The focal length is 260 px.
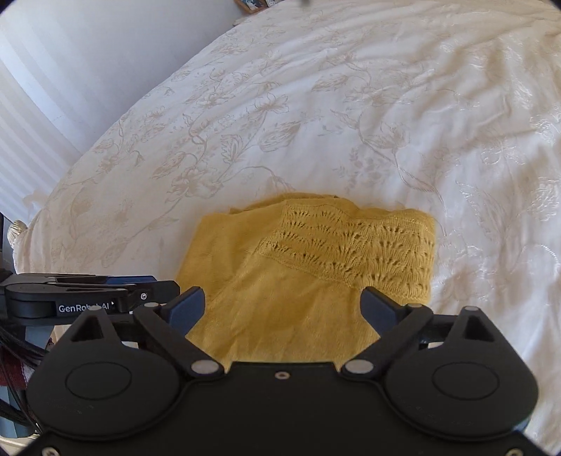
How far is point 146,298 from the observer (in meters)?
0.157

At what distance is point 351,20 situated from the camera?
1.631 feet

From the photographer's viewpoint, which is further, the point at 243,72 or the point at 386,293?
the point at 243,72

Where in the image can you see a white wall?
(53, 88)

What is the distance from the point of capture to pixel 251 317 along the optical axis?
0.650ft

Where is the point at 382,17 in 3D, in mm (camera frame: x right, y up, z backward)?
(252, 552, -470)

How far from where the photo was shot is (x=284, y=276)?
8.15 inches

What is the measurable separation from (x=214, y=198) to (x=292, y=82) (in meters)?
0.245

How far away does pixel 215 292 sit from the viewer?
8.87 inches

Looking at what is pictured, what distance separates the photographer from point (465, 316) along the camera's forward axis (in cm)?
7.4

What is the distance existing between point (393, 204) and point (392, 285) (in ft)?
0.293

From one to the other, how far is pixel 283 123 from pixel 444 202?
0.232m

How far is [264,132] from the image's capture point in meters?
0.343

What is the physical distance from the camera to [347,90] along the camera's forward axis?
331 millimetres

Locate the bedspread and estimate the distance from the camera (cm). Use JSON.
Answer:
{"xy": [350, 105], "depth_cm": 31.2}

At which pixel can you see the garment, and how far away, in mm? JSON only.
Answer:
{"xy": [308, 266], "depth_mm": 204}

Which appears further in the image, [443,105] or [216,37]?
[216,37]

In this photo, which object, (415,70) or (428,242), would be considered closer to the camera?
(428,242)

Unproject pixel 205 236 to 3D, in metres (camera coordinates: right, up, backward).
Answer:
(-0.084, -0.005, -0.270)

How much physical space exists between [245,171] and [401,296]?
0.764 ft
